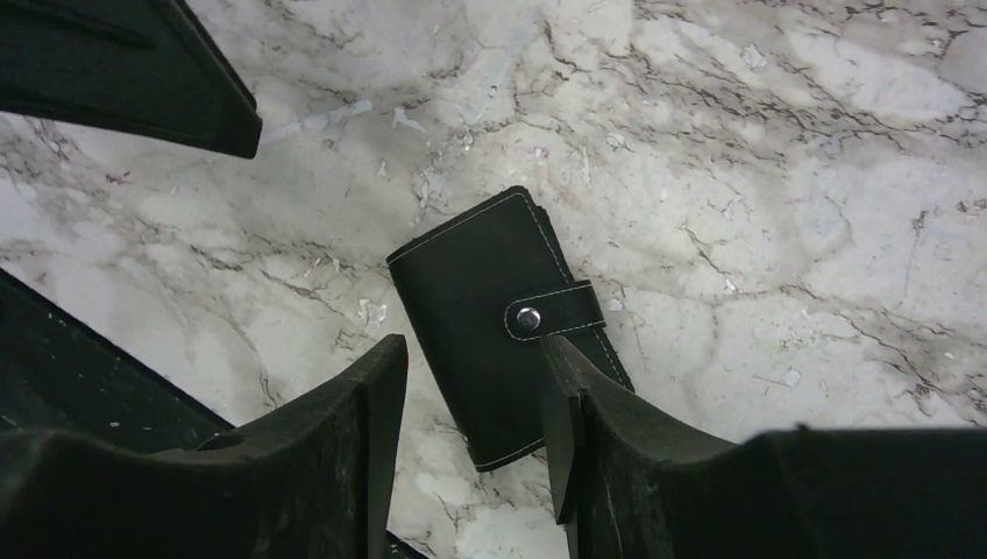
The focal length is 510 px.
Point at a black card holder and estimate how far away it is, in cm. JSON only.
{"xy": [491, 291], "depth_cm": 21.9}
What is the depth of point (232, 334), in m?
0.252
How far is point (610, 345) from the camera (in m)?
0.214
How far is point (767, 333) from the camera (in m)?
0.221
